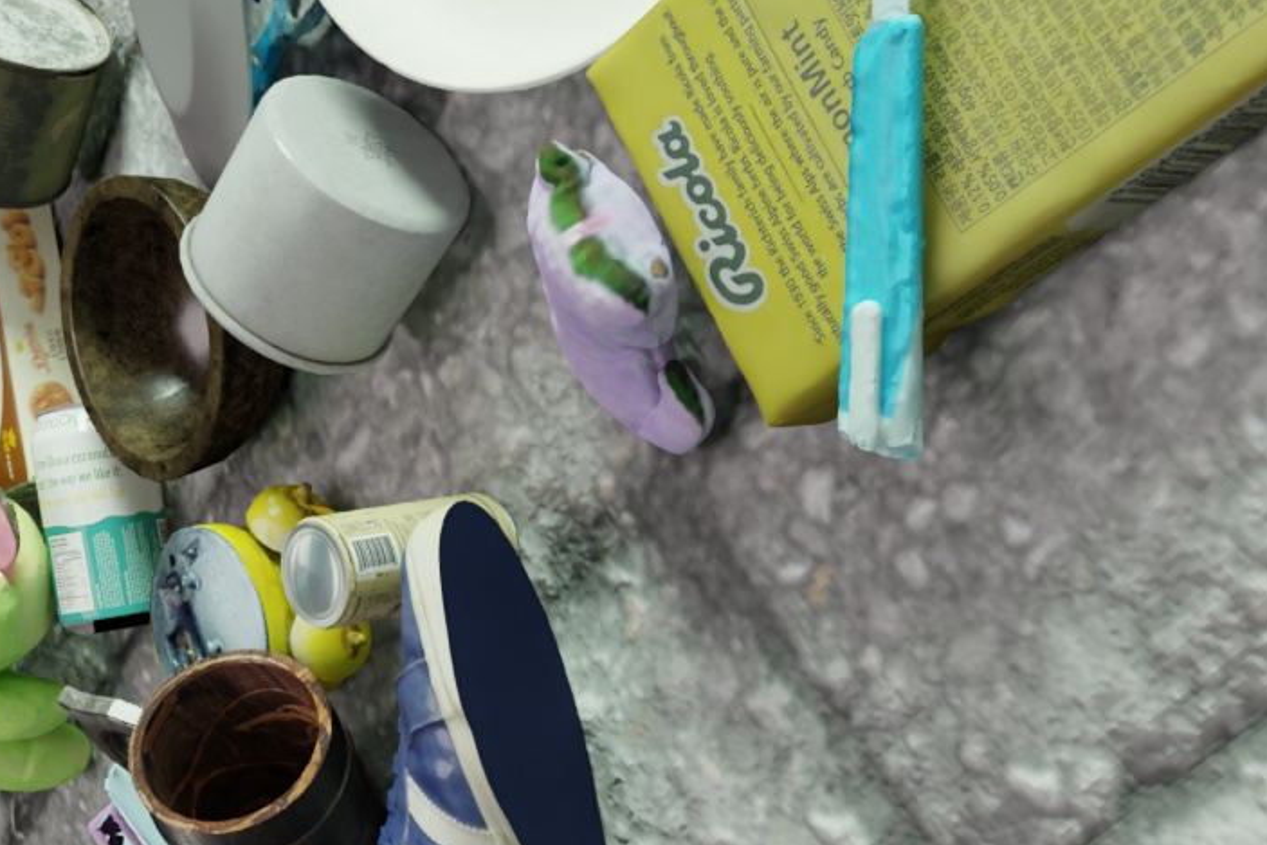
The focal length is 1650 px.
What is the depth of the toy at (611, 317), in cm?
48.8
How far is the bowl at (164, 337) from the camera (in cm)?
67.0
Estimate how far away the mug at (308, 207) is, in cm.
58.9
